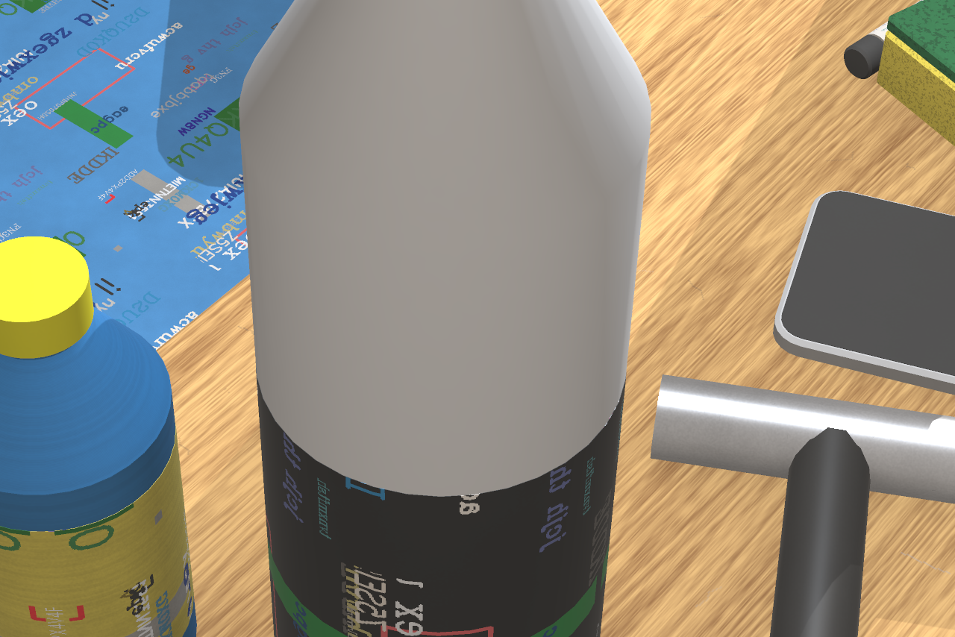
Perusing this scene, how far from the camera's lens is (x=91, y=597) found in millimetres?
625

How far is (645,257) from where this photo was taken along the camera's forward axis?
2.628 feet

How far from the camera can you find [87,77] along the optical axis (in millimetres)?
1964

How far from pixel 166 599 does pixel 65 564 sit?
0.044m

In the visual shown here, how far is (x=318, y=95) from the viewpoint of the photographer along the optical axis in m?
0.471

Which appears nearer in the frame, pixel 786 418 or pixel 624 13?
pixel 786 418

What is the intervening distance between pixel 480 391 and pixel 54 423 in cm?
13.7

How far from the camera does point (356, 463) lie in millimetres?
525

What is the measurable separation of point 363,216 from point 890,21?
1.373ft

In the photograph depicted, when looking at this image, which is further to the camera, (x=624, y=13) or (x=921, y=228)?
(x=624, y=13)

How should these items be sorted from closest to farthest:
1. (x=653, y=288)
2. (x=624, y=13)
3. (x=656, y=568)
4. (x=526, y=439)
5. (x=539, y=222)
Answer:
1. (x=539, y=222)
2. (x=526, y=439)
3. (x=656, y=568)
4. (x=653, y=288)
5. (x=624, y=13)

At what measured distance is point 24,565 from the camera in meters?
0.612

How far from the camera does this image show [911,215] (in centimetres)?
80.6

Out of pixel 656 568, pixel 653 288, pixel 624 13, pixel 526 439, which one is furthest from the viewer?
pixel 624 13

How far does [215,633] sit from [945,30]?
0.347 metres

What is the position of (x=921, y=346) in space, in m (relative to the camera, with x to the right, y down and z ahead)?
(0.144, 0.009, 0.764)

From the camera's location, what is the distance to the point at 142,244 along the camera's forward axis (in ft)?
5.997

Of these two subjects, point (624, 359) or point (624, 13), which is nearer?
point (624, 359)

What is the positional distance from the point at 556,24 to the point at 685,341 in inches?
12.55

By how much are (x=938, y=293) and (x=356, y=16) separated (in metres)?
0.368

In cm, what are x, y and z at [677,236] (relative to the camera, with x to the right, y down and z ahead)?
(6.9, -2.8, 80.8)

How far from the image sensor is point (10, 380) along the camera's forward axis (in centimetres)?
58.5

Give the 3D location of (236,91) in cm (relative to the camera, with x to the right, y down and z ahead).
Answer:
(-20.1, -18.9, 195.6)
